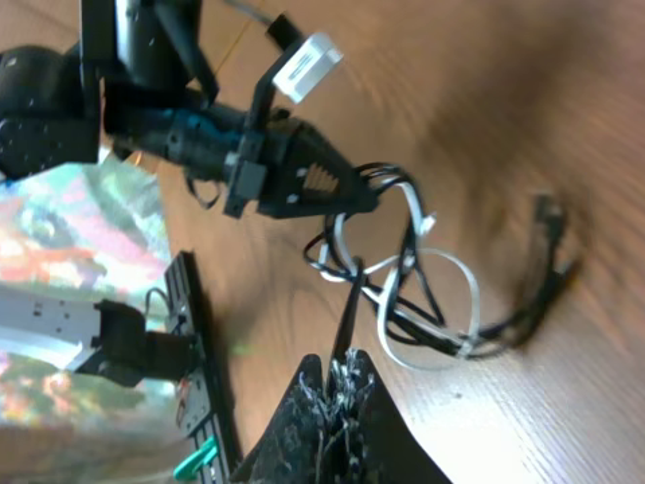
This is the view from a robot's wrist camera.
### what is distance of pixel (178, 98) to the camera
29.6 centimeters

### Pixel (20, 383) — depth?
133.1 centimeters

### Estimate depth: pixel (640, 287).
27.9 centimeters

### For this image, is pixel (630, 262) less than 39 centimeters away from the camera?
yep

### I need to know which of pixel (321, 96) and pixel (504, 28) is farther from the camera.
pixel (321, 96)

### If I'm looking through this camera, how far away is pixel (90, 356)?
48.1 centimeters

